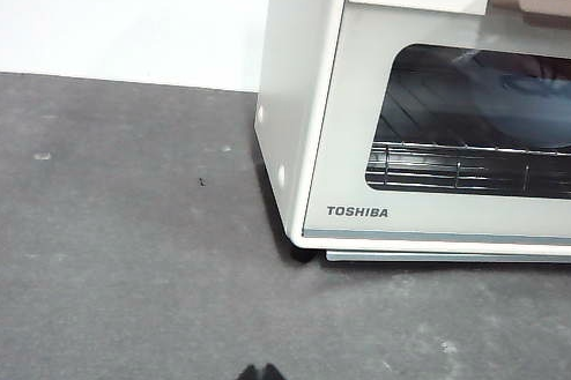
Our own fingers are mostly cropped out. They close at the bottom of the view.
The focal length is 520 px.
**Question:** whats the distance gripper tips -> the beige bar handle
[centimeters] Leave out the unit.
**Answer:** 23.4

